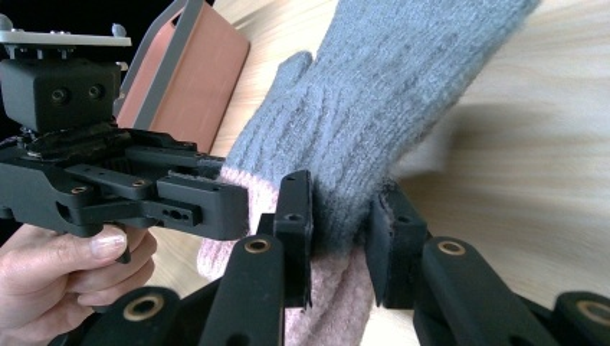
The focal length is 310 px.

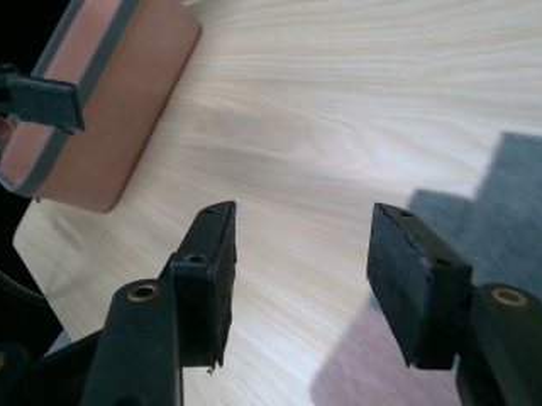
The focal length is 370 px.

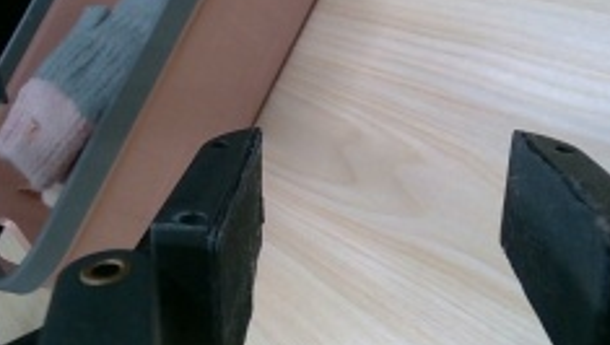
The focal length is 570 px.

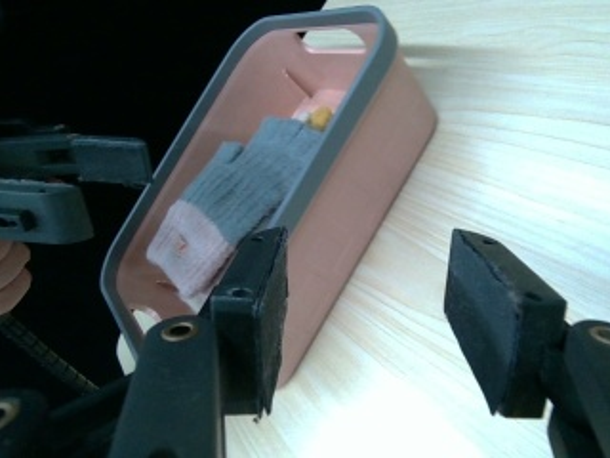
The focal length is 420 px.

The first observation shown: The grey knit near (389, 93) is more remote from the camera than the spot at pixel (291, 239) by 20 mm.
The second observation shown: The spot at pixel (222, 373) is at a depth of 230 mm.
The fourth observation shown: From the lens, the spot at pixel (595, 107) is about 226 mm away.
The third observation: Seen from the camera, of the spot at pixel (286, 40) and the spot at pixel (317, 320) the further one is the spot at pixel (286, 40).
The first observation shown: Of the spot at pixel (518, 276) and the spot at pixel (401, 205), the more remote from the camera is the spot at pixel (518, 276).
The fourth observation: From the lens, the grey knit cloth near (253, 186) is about 300 mm away.
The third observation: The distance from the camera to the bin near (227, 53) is 304 mm.
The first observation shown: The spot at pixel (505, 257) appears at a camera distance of 129 mm.
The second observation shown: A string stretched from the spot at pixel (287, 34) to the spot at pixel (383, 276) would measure 280 mm.
